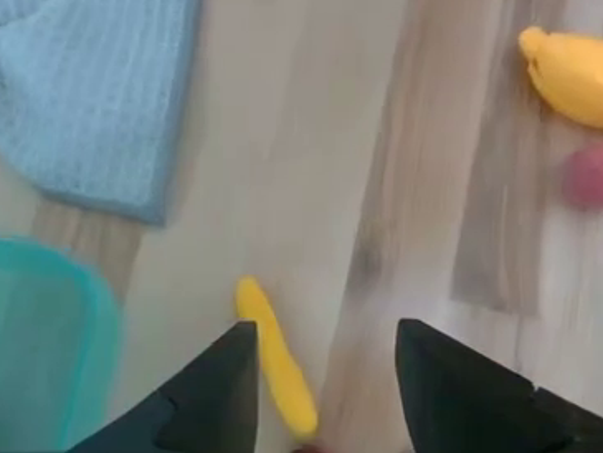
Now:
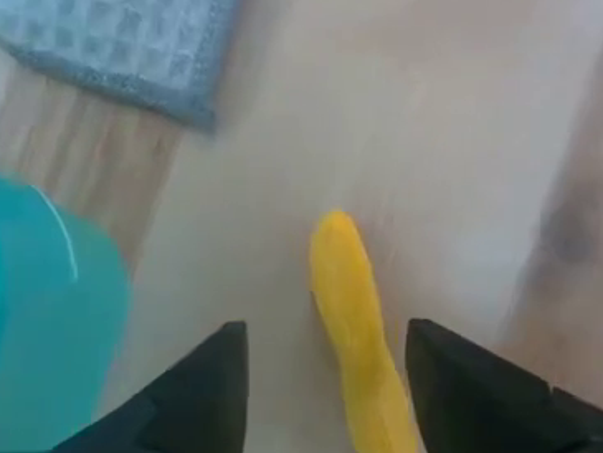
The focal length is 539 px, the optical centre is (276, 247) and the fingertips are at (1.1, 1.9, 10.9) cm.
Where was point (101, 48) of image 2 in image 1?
[97, 187]
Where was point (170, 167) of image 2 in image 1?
[139, 251]
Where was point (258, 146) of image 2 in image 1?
[189, 236]
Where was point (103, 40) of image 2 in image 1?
[99, 182]
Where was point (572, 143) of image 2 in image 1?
[362, 214]
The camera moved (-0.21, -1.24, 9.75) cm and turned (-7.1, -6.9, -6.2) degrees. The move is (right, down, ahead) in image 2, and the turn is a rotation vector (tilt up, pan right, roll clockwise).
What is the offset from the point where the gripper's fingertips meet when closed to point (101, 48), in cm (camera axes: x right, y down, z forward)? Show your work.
Same point in image 1: (97, 187)
Lens distortion: small
With the camera's turn undone = (97, 187) rotated by (7.1, 6.9, 6.2) degrees = (174, 106)
Shift in x = 174 - 101 = 73 px
Pixels from centre = 174 - 276 = -102 px
Depth = (focal length × move right - pixels from centre × move ahead) / shift = (539 × (-0.21) - (-102) × 9.75) / 73 = (-113.19 - (-994.5)) / 73 = 881.31 / 73 = 12.1 cm
Right of the camera = (x - centre x) × depth / focal length = (101 - 276) × 12.1 / 539 = -3.9 cm
Down from the camera = (y - centre y) × depth / focal length = (48 - 247) × 12.1 / 539 = -4.5 cm
Offset = (right, down, depth) - fingertips = (-3.9, -4.5, 12.1) - (1.1, 1.9, 10.9) = (-5.0, -6.4, 1.2) cm
Between the fingers? no
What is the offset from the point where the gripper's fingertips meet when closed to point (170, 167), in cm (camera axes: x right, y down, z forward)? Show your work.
Same point in image 1: (139, 251)
Lens distortion: small
With the camera's turn undone = (139, 251) rotated by (7.1, 6.9, 6.2) degrees = (209, 173)
Shift in x = 209 - 170 = 39 px
Pixels from centre = 209 - 276 = -67 px
Depth = (focal length × move right - pixels from centre × move ahead) / shift = (539 × (-0.21) - (-67) × 9.75) / 39 = (-113.19 - (-653.25)) / 39 = 540.06 / 39 = 13.8 cm
Right of the camera = (x - centre x) × depth / focal length = (170 - 276) × 13.8 / 539 = -2.7 cm
Down from the camera = (y - centre y) × depth / focal length = (167 - 247) × 13.8 / 539 = -2.0 cm
Offset = (right, down, depth) - fingertips = (-2.7, -2.0, 13.8) - (1.1, 1.9, 10.9) = (-3.8, -3.9, 2.9) cm
Between the fingers? no
